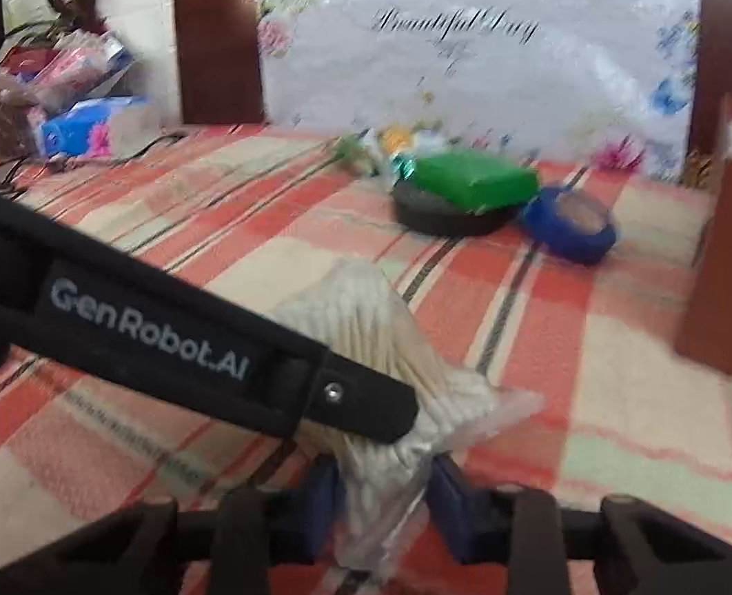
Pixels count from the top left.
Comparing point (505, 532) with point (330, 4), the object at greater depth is point (330, 4).
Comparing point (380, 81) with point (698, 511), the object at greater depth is point (380, 81).
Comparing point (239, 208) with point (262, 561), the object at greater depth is point (239, 208).
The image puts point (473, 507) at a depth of 9.6 cm.
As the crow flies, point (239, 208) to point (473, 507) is 31.8 cm.
